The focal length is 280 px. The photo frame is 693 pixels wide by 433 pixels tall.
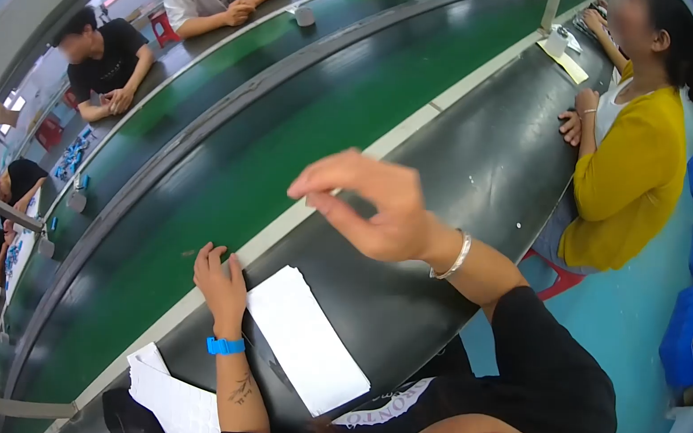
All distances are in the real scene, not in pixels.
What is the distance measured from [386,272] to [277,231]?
188 millimetres

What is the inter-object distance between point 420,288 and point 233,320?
0.282 meters

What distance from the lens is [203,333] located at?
0.383m

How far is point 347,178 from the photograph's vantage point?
161mm

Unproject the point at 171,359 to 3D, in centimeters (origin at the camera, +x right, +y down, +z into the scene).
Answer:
(-31.3, 26.1, 37.2)

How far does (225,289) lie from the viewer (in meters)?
0.371

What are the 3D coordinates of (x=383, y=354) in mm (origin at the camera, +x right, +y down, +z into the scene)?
(57, 205, 372)

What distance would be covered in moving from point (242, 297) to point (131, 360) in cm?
31.5

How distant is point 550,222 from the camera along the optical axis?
0.571 meters

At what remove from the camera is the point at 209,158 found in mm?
542

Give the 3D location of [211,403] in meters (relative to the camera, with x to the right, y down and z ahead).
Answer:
(-0.223, 0.318, 0.344)

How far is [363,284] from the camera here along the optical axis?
1.310 feet

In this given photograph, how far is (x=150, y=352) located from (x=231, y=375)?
0.687 feet

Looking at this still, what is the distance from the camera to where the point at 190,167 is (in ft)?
1.770

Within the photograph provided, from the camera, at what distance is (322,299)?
40.3 cm

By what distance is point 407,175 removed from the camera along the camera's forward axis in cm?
17.7

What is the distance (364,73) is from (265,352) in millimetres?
593
